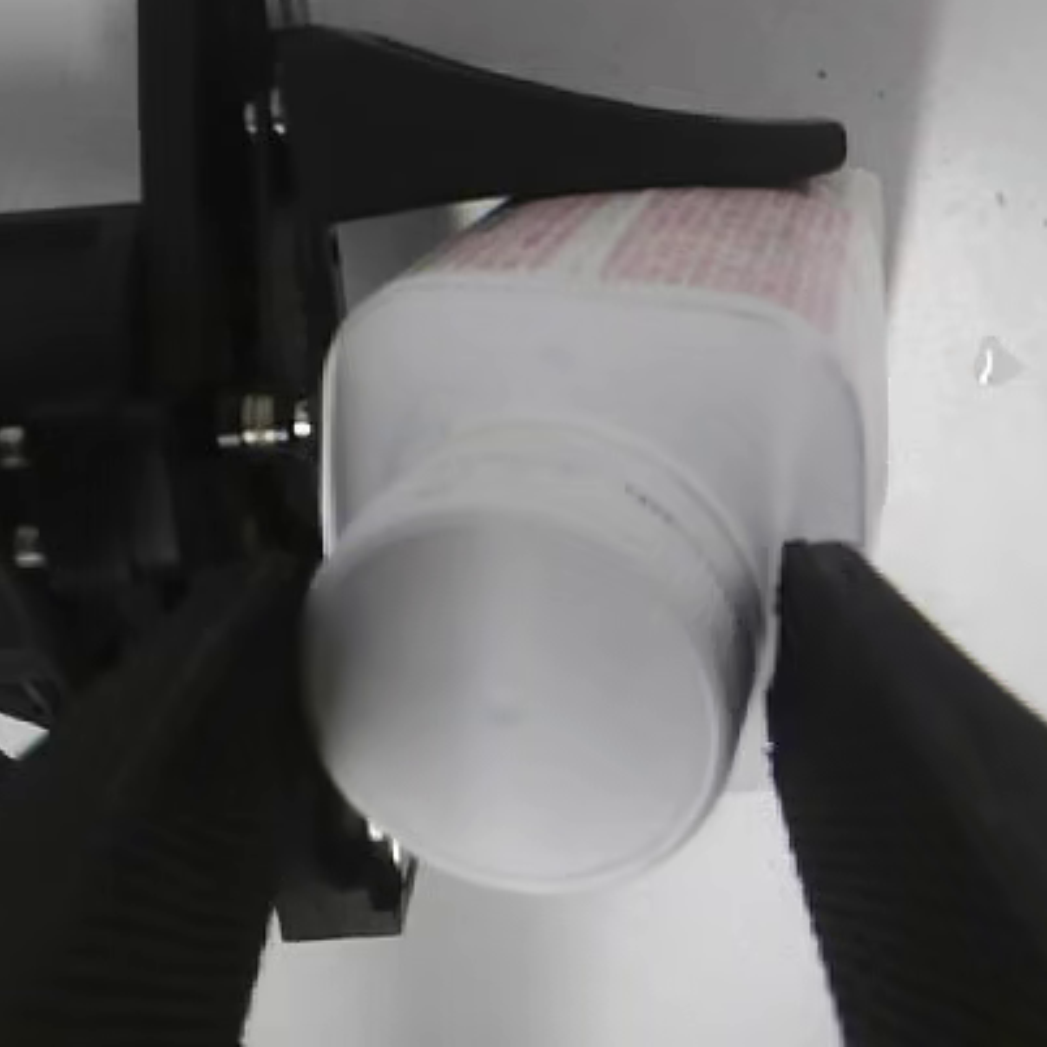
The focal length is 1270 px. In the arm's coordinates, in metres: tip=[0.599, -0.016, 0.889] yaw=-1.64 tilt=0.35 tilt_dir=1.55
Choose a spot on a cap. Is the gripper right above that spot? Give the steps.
Cap: pixel (527, 696)
Spot straight below the gripper: (543, 641)
Offset right in the image: about 0.004 m
Offset up in the image: about 0.007 m (as if seen from straight overhead; perspective puts the point's pixel below the landing spot)
Image right, in the arm's axes = (cos(yaw), sin(yaw)) = (cos(-1.64), sin(-1.64)) = (-0.069, -0.998)
Image up, in the arm's axes = (-sin(yaw), cos(yaw)) = (0.998, -0.069)
Move = offset right * image right + offset up * image up = 0.004 * (-0.069, -0.998) + 0.007 * (0.998, -0.069) = (0.007, -0.004) m
New position = tip + move = (0.599, -0.016) + (0.007, -0.004) = (0.606, -0.020) m
Length of the move = sqrt(0.007^2 + (-0.004)^2) = 0.008 m
Lined up (within 0.02 m)? 0.008 < 0.02, so yes
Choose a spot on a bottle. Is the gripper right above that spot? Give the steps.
Bottle: pixel (628, 355)
Spot straight below the gripper: (543, 641)
Offset right in the image: about 0.003 m
Offset up in the image: about 0.025 m
Image right, in the arm's axes = (cos(yaw), sin(yaw)) = (cos(-1.64), sin(-1.64)) = (-0.069, -0.998)
Image up, in the arm's axes = (-sin(yaw), cos(yaw)) = (0.998, -0.069)
Move = offset right * image right + offset up * image up = 0.003 * (-0.069, -0.998) + 0.025 * (0.998, -0.069) = (0.025, -0.005) m
New position = tip + move = (0.599, -0.016) + (0.025, -0.005) = (0.624, -0.021) m
Length of the move = sqrt(0.025^2 + (-0.005)^2) = 0.025 m
Lined up (within 0.02 m)? 0.025 >= 0.02, so no
